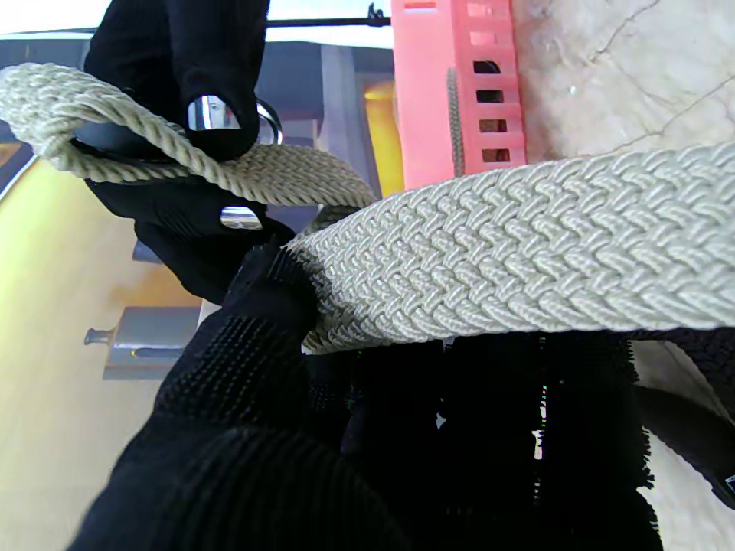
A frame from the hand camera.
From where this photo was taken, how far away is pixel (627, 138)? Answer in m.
0.227 meters
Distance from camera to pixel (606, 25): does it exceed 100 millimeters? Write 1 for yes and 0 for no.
1
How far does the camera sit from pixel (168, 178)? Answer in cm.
13.0 centimeters
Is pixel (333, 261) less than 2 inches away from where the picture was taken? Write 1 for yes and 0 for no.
0
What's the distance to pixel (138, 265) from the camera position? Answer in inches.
22.1 inches
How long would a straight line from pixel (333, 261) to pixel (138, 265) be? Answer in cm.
54.8 centimeters
